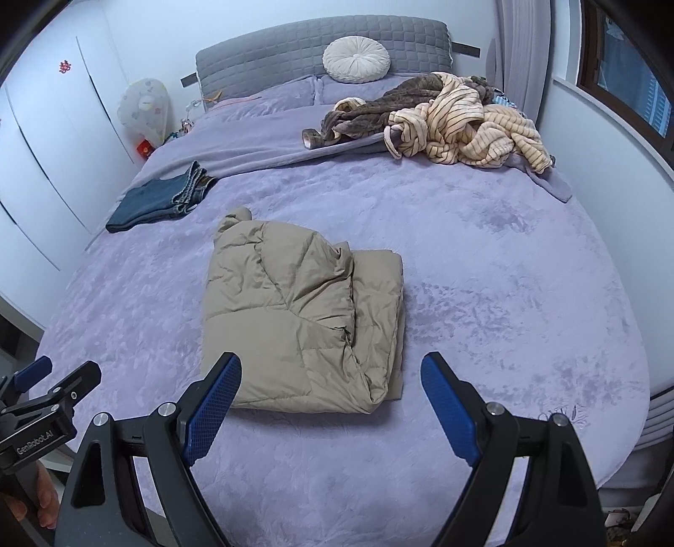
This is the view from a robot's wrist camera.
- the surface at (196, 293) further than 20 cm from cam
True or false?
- True.
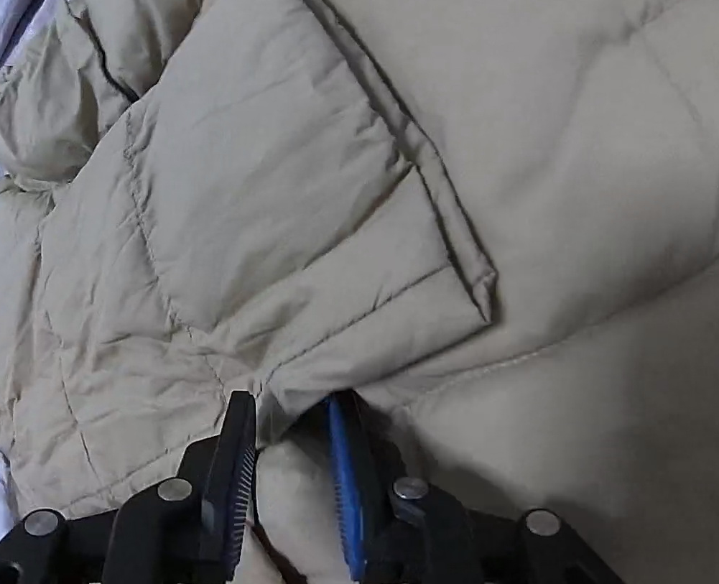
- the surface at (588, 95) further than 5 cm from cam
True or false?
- True.
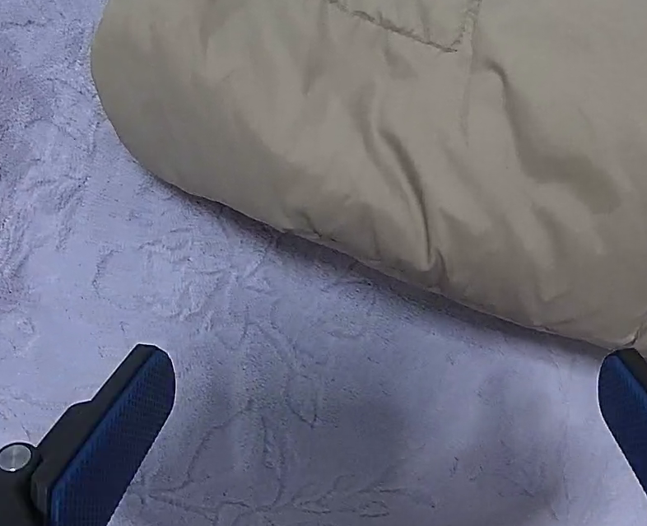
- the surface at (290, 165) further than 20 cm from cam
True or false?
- False.
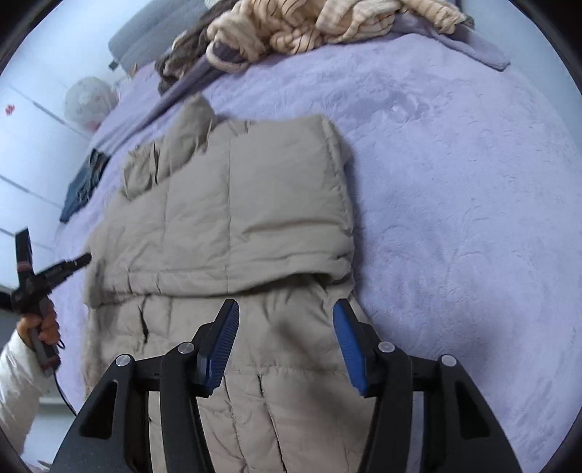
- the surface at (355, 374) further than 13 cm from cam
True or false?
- False.
